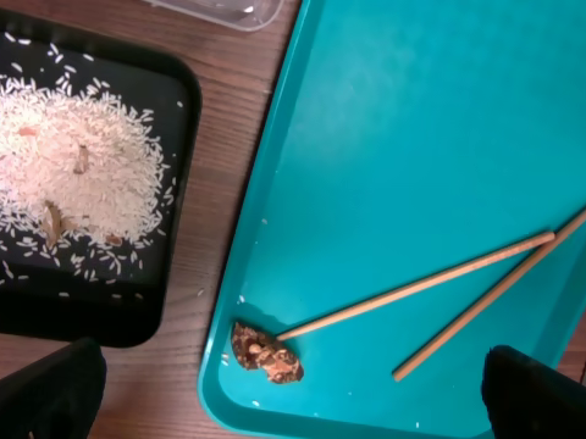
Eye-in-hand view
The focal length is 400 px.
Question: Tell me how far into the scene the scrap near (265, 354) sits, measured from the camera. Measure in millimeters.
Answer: 297 mm

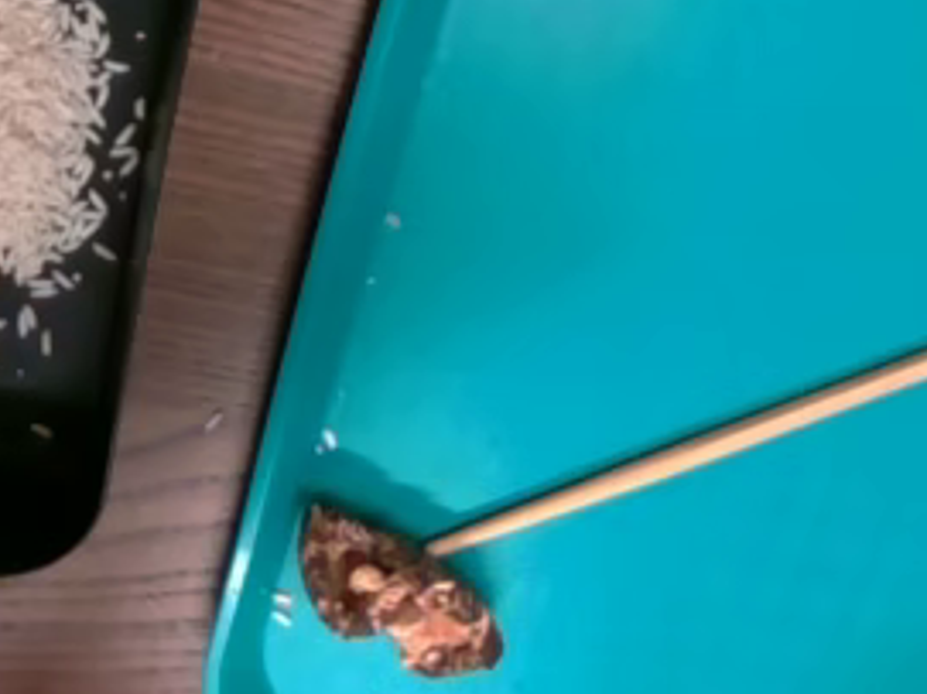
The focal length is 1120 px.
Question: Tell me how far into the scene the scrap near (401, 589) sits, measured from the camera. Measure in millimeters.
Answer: 296 mm

